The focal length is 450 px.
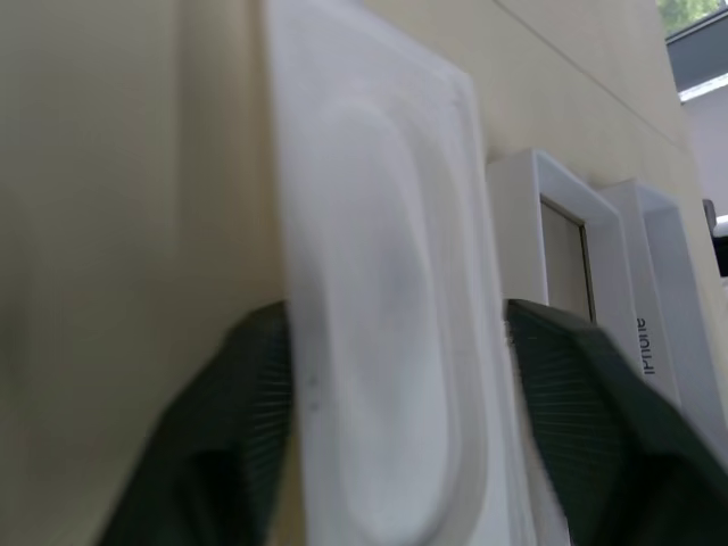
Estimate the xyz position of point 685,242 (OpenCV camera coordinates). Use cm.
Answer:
(20.6, -2.2, 28.5)

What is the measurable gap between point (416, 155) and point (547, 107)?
0.14m

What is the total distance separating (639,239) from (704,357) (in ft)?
0.32

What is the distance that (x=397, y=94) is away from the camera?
147mm

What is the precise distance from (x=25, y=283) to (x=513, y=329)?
9.4cm

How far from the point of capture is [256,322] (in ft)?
0.29

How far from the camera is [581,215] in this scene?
0.24 meters

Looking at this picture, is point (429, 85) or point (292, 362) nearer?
point (292, 362)

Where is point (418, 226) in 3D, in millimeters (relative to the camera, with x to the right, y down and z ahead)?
(17, -16, 145)

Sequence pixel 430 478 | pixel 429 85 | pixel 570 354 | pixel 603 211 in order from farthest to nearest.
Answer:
pixel 603 211
pixel 429 85
pixel 430 478
pixel 570 354

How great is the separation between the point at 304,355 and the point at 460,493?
0.233 feet

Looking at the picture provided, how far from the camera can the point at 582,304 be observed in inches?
9.01

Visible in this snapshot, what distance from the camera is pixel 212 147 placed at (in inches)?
4.04

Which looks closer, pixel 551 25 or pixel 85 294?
pixel 85 294

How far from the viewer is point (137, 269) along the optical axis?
88 mm

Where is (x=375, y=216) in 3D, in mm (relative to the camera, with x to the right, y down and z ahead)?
(4, -18, 133)

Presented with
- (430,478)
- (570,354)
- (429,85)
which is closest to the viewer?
(570,354)

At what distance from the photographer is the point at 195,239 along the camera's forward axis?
0.10m

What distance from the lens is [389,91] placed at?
0.474 ft

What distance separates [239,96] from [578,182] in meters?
0.16

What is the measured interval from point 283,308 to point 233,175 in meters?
0.04

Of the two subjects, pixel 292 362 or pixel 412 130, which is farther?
pixel 412 130

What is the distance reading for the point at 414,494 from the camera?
4.78 inches
